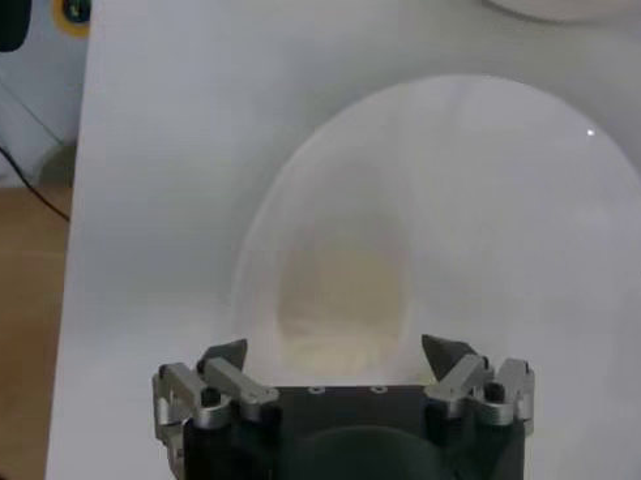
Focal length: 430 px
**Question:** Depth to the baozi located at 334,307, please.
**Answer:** 27.4 cm

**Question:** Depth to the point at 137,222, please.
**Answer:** 26.0 cm

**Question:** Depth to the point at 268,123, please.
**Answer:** 27.4 cm

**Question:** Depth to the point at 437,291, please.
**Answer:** 28.9 cm

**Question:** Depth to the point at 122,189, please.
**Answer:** 25.8 cm

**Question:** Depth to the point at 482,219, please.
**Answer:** 29.4 cm

